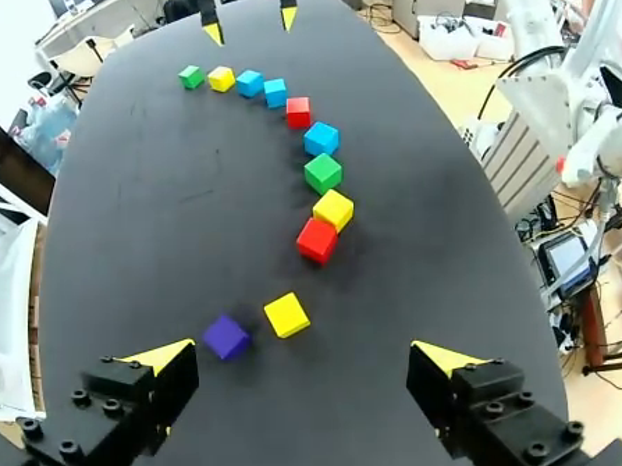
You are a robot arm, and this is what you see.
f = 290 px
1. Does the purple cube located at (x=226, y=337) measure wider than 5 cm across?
No
